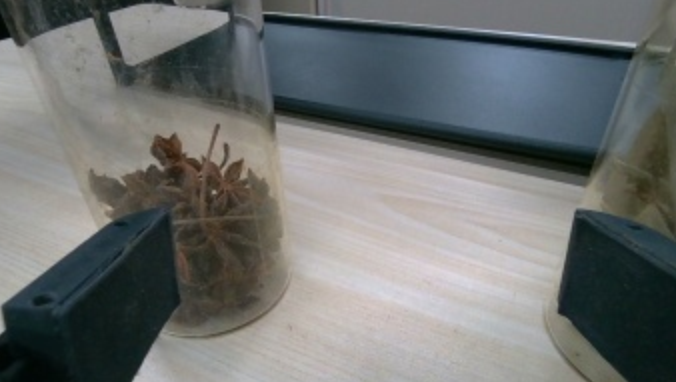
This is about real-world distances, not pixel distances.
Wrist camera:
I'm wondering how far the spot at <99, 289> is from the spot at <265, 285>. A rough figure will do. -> 9 centimeters
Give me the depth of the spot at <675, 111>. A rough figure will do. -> 10 centimeters
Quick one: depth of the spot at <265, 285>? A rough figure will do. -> 16 centimeters
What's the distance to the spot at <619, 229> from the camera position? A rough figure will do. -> 9 centimeters
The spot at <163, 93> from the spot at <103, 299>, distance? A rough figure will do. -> 6 centimeters
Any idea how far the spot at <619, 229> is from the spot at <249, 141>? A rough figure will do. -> 9 centimeters
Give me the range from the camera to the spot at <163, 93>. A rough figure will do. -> 11 centimeters
